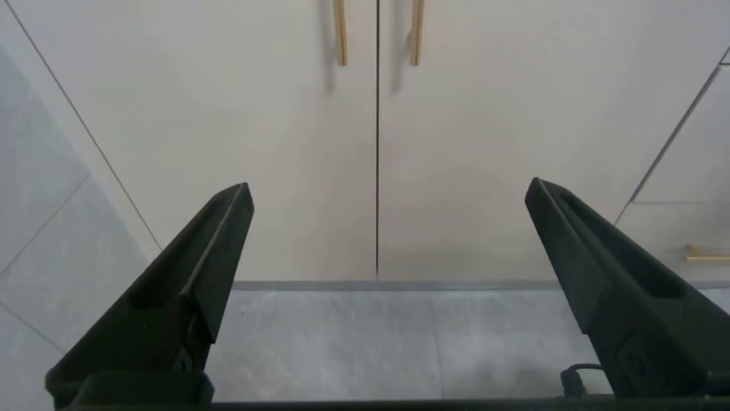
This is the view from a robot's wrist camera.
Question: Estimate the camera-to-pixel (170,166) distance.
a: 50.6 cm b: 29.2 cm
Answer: a

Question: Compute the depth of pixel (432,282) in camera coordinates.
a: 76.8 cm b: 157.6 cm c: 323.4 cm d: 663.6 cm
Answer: a

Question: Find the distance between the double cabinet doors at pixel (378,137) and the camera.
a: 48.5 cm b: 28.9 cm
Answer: a

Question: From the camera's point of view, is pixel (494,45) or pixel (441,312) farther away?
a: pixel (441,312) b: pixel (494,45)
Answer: a

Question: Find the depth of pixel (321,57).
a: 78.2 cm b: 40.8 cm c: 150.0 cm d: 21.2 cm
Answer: b

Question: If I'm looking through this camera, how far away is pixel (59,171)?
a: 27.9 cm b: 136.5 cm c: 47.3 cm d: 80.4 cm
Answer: c

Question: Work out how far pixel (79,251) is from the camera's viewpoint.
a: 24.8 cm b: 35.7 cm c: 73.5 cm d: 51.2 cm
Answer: d

